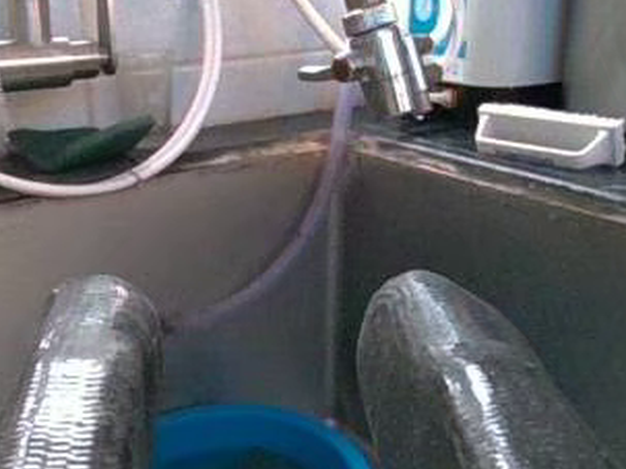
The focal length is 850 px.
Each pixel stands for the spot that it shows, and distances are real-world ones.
- point-to-point distance the spot at pixel [498, 405]–the spot at pixel [40, 251]: 0.429 m
- the spot at pixel [414, 374] camera depth: 0.082 m
- the spot at pixel [40, 251] camera distance: 0.463 m
- the spot at pixel [94, 304] or the spot at pixel [73, 147] in front: the spot at pixel [94, 304]
- depth reading for the spot at pixel [422, 304]: 0.091 m
- camera range to the spot at pixel [498, 405]: 0.071 m
